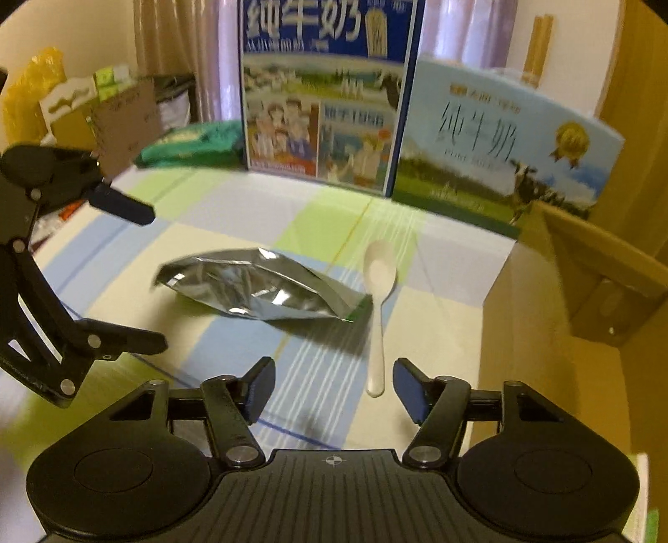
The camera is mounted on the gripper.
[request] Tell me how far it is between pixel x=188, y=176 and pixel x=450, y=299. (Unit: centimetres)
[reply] Close to 41.2 centimetres.
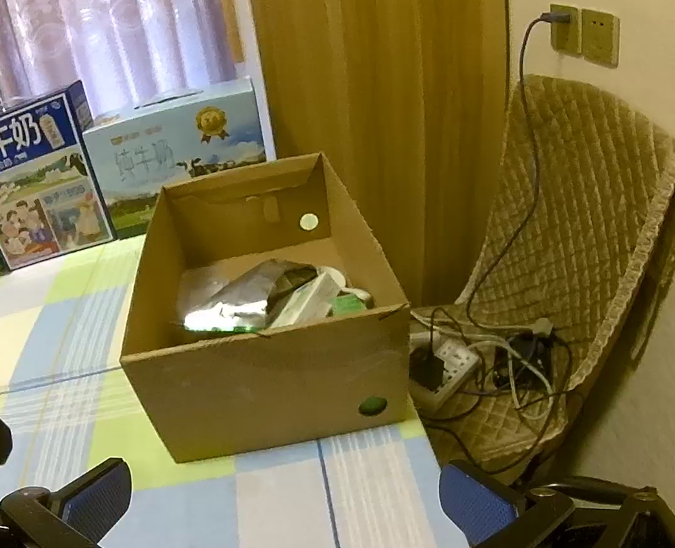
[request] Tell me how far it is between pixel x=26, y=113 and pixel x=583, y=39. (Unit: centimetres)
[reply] Close to 88.2 centimetres.
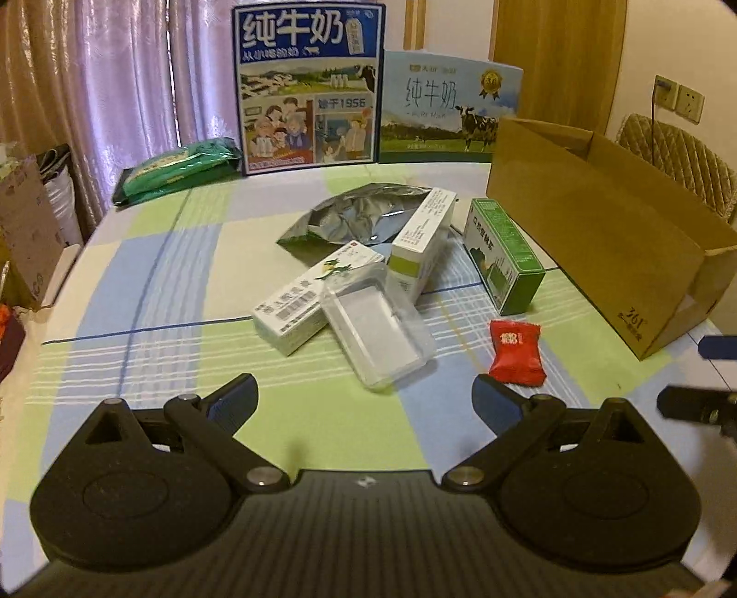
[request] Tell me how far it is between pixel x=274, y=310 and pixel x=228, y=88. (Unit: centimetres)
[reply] Close to 128.5 centimetres.
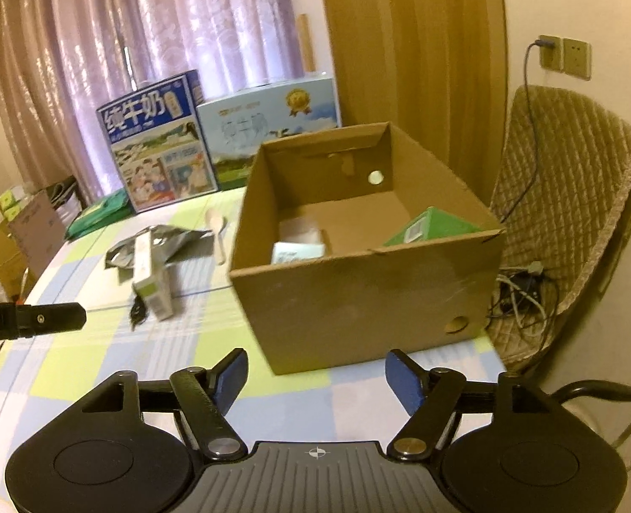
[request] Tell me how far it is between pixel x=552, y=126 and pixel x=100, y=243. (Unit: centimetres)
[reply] Close to 104.4 centimetres.
